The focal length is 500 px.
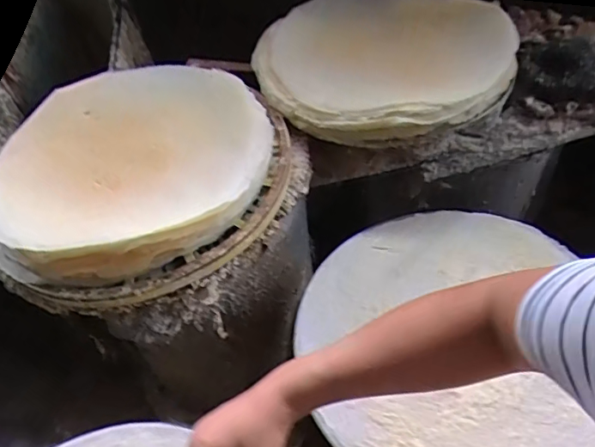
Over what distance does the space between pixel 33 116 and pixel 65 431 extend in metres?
1.030

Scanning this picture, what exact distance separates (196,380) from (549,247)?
22.91 inches

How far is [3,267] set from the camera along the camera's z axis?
589 millimetres

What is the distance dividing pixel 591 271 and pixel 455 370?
0.135m

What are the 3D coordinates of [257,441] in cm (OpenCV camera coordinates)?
(-3.3, 17.7, 40.6)

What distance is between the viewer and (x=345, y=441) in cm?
49.8

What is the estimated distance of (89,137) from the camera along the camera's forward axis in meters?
0.680

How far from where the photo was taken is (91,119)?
0.711 m

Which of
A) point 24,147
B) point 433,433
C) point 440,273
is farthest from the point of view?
point 24,147

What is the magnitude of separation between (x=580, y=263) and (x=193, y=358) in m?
0.617

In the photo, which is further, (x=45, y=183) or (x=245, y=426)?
(x=45, y=183)

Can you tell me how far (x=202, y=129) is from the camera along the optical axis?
654 millimetres

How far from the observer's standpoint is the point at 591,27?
2.404ft

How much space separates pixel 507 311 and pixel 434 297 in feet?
0.184

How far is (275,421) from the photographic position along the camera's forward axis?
41.1 cm

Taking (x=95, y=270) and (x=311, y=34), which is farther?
(x=311, y=34)

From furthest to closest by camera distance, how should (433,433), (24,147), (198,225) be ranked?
(24,147) → (198,225) → (433,433)

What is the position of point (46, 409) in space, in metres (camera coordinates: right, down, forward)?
(-0.704, 0.522, 1.412)

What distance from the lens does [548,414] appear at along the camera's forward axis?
1.592 ft

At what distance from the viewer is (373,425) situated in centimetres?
50.1

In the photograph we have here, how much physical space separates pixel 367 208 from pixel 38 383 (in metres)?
1.069

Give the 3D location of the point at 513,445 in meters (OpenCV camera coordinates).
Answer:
(0.206, 0.212, 0.474)

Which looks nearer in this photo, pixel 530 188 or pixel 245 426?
pixel 245 426
